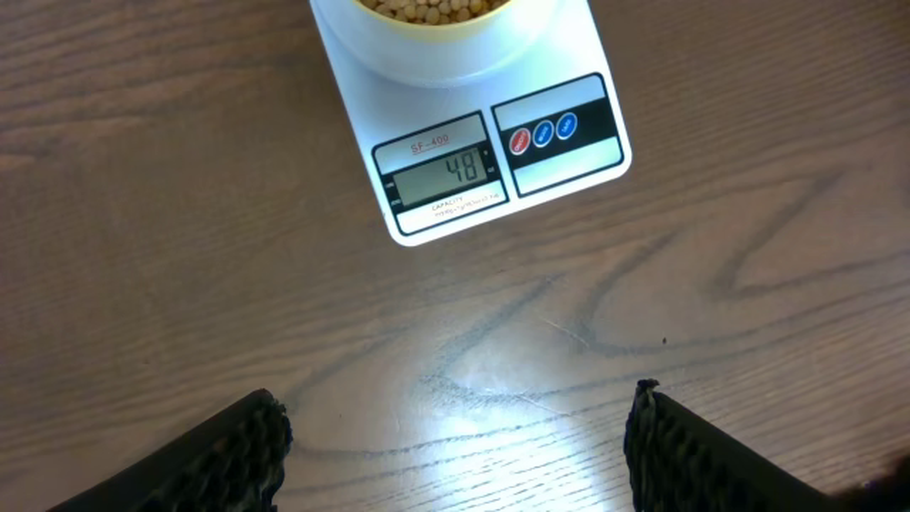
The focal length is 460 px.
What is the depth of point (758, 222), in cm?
29.0
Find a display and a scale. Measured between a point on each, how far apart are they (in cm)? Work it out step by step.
Display: pixel (450, 172), depth ≈ 27.0 cm
Scale: pixel (481, 148), depth ≈ 26.8 cm
Gap in the image plane ≈ 2.3 cm
Depth gap = 27.0 − 26.8 = 0.2 cm
Total distance = √(gap in the image plane² + depth gap²) = √(2.3² + 0.2²) = 2.3 cm
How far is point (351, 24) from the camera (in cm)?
23.8
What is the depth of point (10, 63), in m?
0.284
